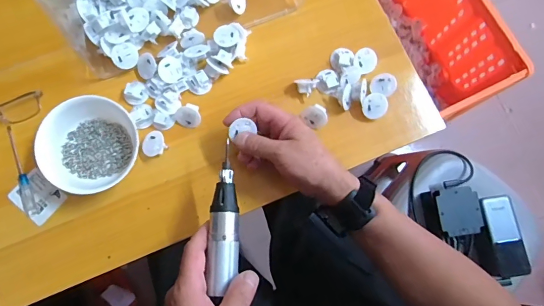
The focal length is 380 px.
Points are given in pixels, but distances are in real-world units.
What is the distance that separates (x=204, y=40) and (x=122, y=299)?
0.582m

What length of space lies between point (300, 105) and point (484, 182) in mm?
442

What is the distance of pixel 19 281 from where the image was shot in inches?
16.68

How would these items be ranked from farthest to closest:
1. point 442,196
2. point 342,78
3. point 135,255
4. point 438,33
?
point 438,33
point 442,196
point 342,78
point 135,255

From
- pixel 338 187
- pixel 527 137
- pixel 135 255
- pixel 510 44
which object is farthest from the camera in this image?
pixel 527 137

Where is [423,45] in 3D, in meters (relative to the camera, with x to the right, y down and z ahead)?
(0.382, -0.274, 0.998)

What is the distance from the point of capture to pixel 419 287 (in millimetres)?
407

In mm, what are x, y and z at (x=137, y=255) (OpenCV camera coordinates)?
(-164, 123, 448)

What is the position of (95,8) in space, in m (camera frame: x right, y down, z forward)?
(-0.229, -0.186, 0.475)

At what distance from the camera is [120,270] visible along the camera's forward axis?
0.800 metres

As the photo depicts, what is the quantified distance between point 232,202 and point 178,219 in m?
0.104

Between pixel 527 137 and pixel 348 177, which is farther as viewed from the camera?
pixel 527 137

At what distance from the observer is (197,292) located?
34.3cm

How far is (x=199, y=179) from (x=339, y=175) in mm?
176

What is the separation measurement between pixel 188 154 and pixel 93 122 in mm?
127

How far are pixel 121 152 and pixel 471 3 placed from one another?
2.545ft

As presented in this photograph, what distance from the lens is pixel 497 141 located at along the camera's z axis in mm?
1703

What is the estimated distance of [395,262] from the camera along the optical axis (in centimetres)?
41.2

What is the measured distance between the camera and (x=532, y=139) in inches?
62.88

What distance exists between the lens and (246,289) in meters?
0.349

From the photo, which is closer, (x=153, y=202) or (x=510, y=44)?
(x=153, y=202)

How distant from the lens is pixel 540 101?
5.000 ft

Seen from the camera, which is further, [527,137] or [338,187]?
[527,137]
